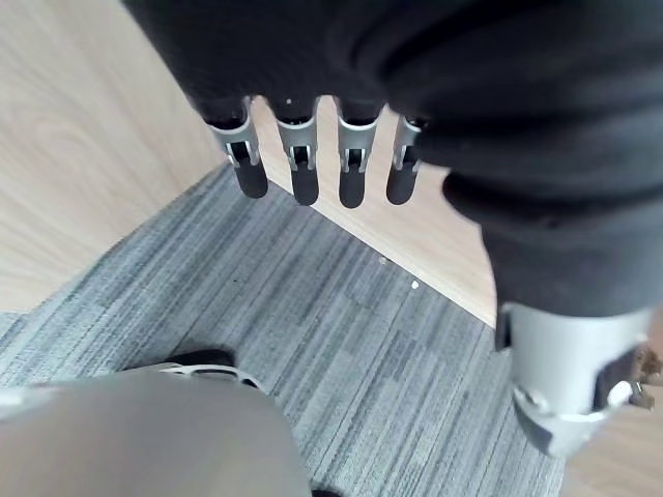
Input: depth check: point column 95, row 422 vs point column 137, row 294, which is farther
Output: Point column 137, row 294
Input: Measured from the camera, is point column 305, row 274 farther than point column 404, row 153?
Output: Yes
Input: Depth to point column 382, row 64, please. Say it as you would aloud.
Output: Five centimetres
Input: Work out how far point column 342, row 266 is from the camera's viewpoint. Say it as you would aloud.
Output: Sixty-three centimetres
